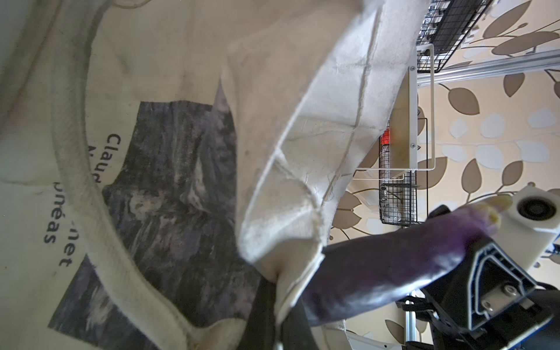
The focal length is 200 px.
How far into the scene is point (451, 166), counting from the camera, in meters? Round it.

Roughly 0.69 meters from the viewpoint.

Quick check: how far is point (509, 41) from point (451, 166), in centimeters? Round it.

roughly 36 centimeters

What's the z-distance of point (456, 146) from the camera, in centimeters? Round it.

Looks like 69 centimeters.

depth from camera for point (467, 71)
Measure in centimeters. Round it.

68 centimeters from the camera.

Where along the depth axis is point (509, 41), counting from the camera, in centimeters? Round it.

About 57 centimeters from the camera.

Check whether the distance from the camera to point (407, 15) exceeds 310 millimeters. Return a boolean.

false

